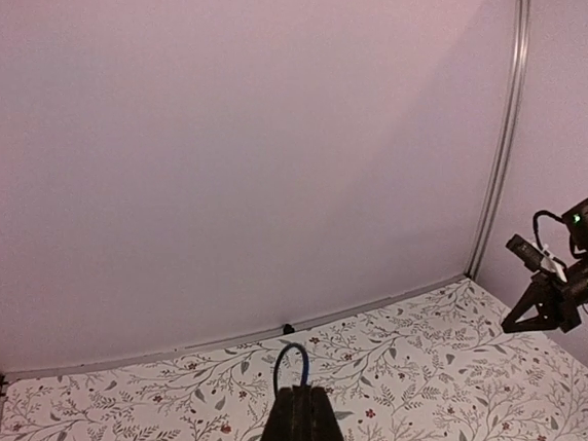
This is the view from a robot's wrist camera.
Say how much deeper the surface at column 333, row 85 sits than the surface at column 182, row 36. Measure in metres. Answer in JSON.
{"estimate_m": 0.119}

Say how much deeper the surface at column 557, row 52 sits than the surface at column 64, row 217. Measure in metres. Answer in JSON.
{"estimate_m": 0.139}

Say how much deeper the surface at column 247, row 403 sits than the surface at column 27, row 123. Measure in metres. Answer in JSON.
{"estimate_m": 0.138}

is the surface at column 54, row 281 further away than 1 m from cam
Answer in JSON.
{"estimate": false}

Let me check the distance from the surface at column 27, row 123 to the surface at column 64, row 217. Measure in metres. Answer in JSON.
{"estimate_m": 0.149}

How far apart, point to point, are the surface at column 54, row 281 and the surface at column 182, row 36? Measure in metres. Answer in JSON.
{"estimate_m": 0.423}

